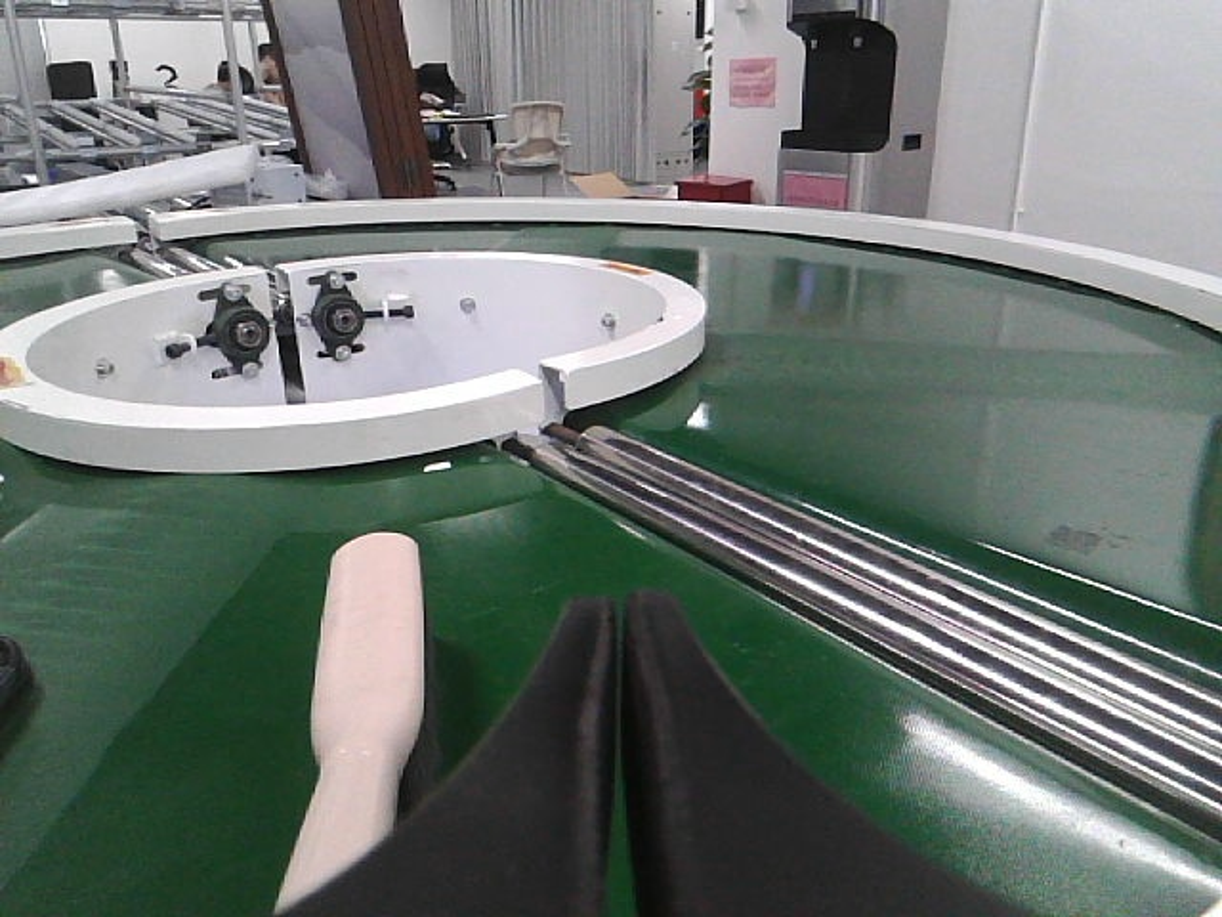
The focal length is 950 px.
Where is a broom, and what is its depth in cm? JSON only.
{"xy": [365, 669], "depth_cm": 32.2}
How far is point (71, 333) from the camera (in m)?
0.875
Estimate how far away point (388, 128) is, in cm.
204.2
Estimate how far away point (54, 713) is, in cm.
39.9
